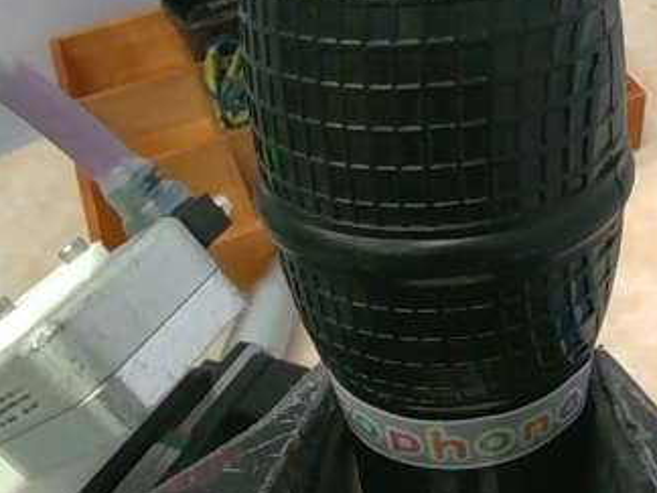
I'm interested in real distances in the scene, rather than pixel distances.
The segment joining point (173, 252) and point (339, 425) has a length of 7.2 cm.
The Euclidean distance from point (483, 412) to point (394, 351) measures 1.4 cm.
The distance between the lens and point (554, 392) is 10.0 cm.
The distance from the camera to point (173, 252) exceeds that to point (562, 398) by 7.5 cm.
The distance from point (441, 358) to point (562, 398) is 1.9 cm.
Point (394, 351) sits 9.4 cm from the camera.
